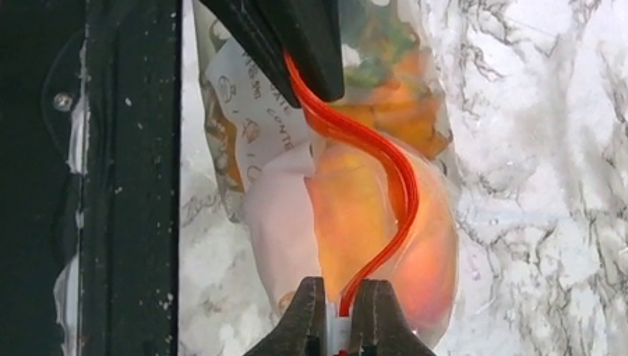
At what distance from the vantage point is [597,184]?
382 mm

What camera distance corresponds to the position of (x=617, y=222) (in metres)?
0.376

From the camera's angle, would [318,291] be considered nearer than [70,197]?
Yes

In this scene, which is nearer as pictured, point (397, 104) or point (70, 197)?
point (397, 104)

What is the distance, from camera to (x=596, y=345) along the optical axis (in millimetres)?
364

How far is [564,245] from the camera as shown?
0.377 m

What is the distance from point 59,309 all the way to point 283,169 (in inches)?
10.69

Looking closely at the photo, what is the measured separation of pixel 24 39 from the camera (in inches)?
17.31

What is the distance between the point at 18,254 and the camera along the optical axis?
0.413 meters

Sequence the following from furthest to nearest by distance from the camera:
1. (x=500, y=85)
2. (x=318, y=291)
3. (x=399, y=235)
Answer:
(x=500, y=85)
(x=399, y=235)
(x=318, y=291)

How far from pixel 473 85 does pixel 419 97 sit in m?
0.206

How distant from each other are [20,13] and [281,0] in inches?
14.10

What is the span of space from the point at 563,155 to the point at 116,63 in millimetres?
307

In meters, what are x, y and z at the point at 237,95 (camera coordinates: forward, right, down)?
(0.218, -0.026, -0.029)

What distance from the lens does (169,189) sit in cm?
41.4

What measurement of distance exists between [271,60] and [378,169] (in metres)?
0.044

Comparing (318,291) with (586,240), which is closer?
(318,291)

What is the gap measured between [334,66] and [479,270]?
248mm

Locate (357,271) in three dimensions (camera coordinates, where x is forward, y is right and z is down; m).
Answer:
(0.166, 0.012, 0.026)

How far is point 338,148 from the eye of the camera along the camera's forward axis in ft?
0.604

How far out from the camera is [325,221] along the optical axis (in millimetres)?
181

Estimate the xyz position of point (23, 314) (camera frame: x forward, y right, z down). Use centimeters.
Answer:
(40.6, -18.7, 8.9)

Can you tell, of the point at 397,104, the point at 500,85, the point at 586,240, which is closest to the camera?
the point at 397,104
